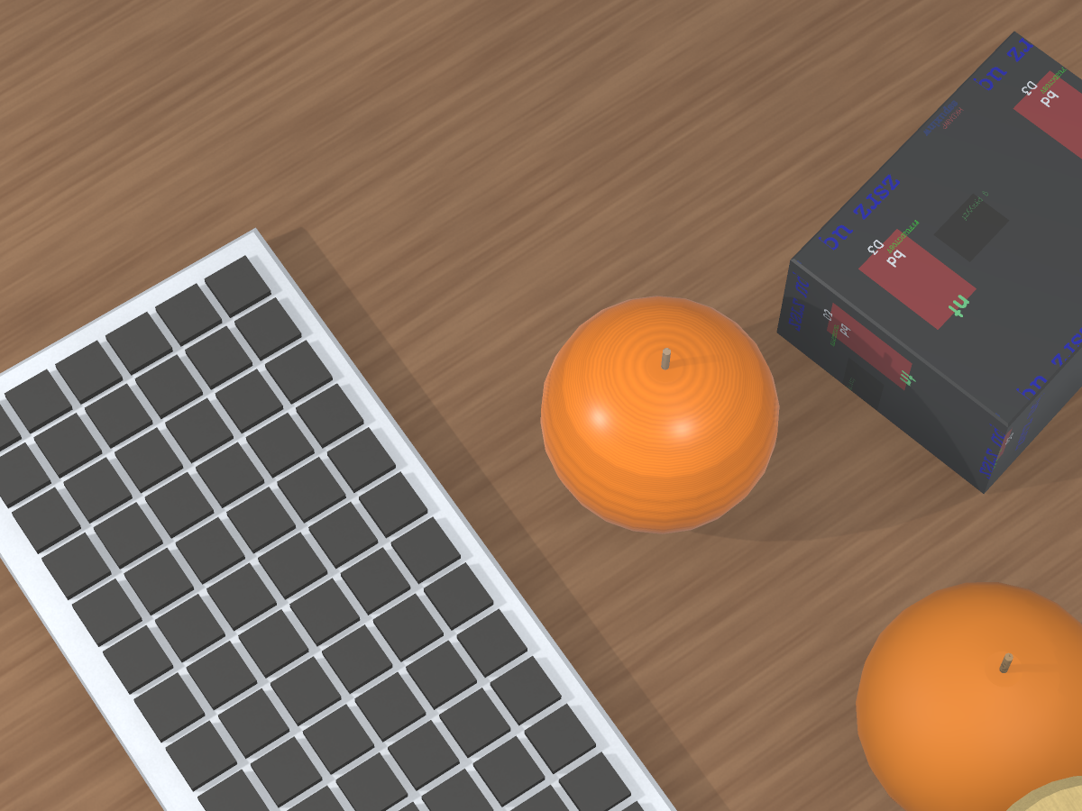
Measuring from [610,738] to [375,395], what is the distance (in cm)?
14.1

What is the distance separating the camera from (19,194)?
1.020 m

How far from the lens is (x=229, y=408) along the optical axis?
96.7 centimetres

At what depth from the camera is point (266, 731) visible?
0.920 m

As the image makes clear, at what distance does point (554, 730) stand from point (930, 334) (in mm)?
172

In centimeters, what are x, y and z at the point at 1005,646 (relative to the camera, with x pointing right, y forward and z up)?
(13.7, 87.6, -7.1)

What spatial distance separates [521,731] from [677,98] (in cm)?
24.4

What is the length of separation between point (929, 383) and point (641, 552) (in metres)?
0.108

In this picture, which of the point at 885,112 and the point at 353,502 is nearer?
the point at 353,502

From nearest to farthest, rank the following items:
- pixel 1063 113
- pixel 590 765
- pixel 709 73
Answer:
pixel 590 765 < pixel 1063 113 < pixel 709 73

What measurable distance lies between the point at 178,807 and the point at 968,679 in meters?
0.244

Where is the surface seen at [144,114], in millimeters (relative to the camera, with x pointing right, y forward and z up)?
(-138, 1034, 101)

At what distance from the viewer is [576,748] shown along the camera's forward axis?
0.919 meters

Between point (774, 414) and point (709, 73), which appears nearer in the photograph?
point (774, 414)

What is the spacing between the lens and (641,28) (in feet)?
3.450

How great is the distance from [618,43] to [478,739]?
10.57 inches

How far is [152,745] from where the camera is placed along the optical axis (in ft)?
3.020

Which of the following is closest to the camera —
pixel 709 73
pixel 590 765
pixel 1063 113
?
pixel 590 765

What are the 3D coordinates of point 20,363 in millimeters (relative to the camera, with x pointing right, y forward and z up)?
(-171, 977, 14)

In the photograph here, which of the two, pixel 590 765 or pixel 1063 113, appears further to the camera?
pixel 1063 113

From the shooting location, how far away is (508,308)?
1003mm

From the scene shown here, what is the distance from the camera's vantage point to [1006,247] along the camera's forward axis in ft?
3.133

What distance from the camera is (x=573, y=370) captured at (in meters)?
0.927
